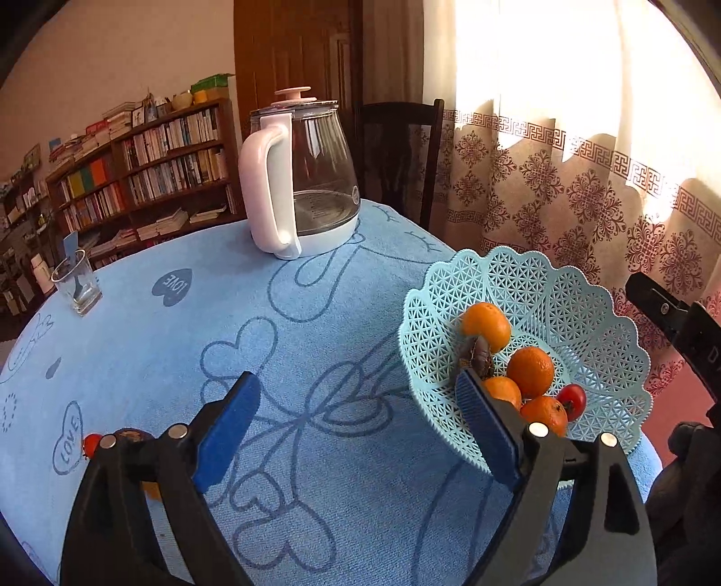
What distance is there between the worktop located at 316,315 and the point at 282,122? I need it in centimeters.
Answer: 20.2 centimeters
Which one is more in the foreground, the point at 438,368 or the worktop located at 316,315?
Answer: the point at 438,368
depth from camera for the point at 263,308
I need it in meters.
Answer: 0.259 meters
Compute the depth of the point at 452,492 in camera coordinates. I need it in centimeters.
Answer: 13.3 centimeters
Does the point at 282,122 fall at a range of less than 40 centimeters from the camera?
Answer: yes
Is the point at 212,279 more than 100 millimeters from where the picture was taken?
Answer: yes
